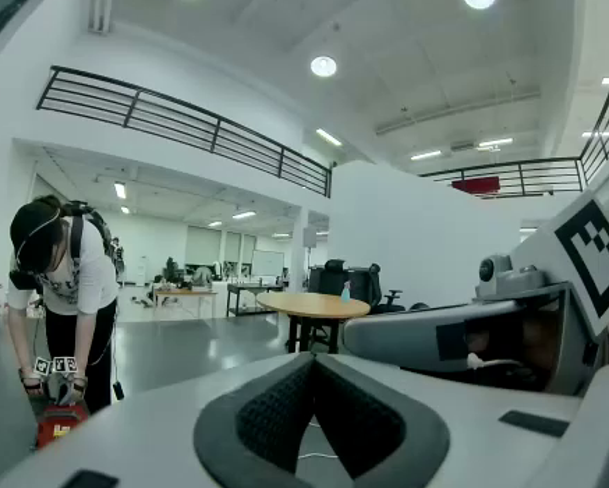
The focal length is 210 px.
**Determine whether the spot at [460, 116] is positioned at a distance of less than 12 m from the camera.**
Yes

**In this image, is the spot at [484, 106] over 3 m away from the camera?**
Yes

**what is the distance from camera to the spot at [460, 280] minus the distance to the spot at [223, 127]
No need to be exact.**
About -0.7 m

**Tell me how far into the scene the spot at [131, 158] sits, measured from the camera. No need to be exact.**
About 2.6 m

